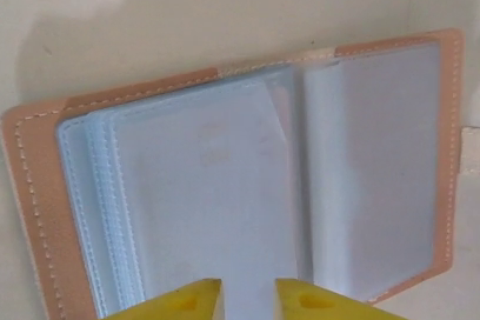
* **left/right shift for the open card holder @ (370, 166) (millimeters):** 44 right
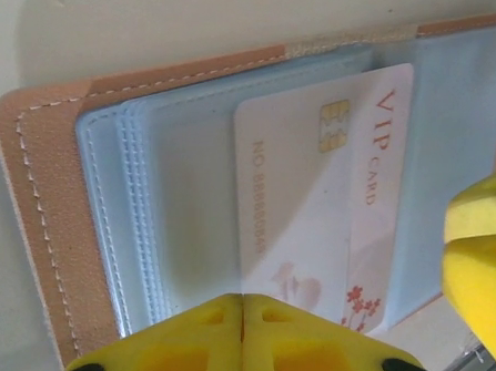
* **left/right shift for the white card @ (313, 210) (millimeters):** 17 right
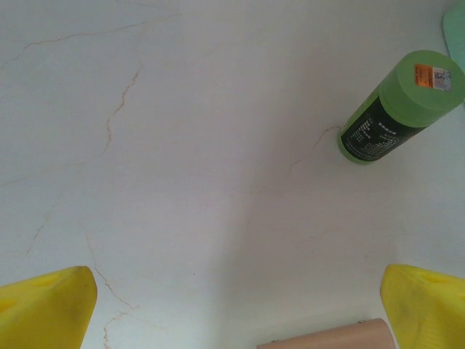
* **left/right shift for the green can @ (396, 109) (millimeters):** 113 right
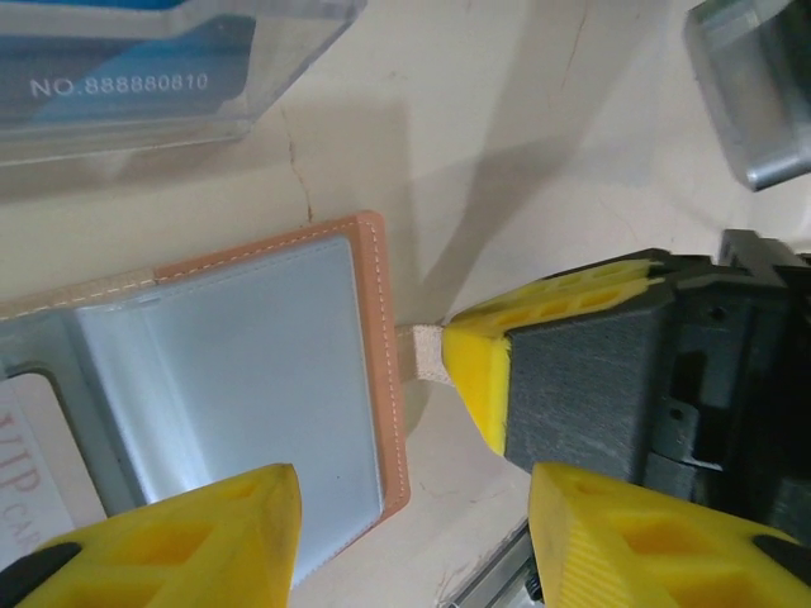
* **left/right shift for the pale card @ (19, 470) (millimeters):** 70 left
